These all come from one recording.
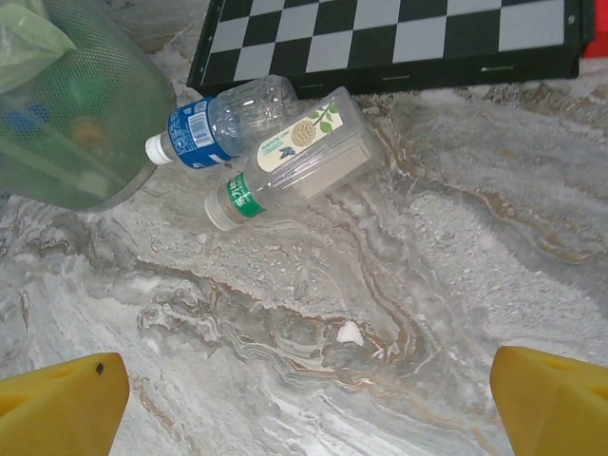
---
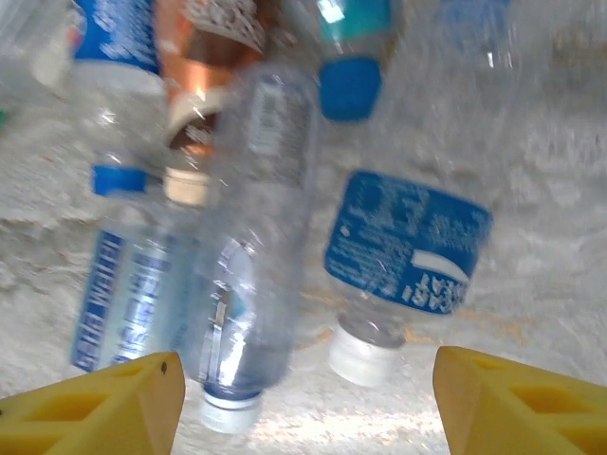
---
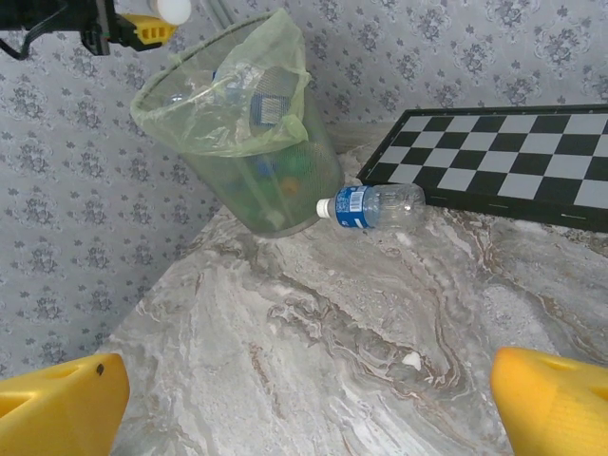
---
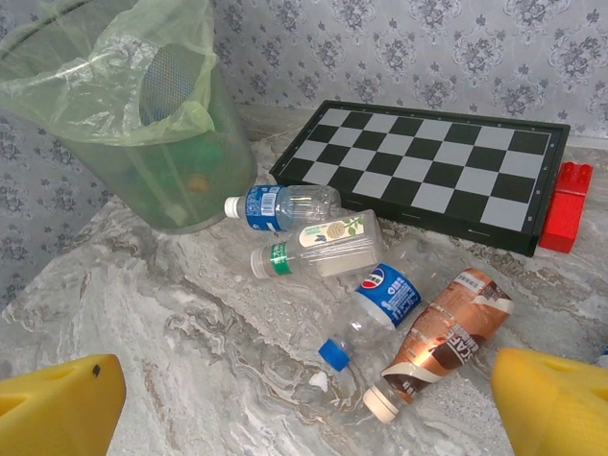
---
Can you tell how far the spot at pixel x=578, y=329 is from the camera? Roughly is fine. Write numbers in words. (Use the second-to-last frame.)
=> Thirty-six centimetres.
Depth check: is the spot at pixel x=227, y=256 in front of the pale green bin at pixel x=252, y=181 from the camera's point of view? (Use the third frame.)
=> No.
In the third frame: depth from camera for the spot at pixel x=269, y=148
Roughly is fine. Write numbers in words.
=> Fifty-one centimetres.
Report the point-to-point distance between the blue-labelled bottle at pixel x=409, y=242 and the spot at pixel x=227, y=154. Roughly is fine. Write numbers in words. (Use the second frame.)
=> Ten centimetres.
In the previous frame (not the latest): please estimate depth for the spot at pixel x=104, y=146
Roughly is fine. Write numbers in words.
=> Sixty-eight centimetres.
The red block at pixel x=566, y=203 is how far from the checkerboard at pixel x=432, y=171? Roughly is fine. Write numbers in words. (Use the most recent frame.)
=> Fifteen centimetres.
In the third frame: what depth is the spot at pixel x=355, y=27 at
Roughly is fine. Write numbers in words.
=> Sixty-five centimetres.
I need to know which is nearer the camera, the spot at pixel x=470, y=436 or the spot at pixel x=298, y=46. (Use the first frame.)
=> The spot at pixel x=470, y=436.
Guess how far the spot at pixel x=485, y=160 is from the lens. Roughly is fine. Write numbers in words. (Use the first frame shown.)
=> Thirty centimetres.
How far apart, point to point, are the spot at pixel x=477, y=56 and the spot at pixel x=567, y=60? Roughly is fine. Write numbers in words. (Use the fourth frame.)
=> Eleven centimetres.
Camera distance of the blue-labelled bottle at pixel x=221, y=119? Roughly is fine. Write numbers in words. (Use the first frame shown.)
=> Thirty-four centimetres.
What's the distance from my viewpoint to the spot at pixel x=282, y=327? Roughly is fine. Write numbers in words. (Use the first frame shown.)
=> Thirty-two centimetres.
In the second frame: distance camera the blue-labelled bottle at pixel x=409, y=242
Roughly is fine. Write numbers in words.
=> Fourteen centimetres.
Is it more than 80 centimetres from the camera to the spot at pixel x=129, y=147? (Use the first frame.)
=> No.
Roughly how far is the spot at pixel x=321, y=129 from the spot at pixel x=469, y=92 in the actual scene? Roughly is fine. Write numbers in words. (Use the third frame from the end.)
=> Eight centimetres.
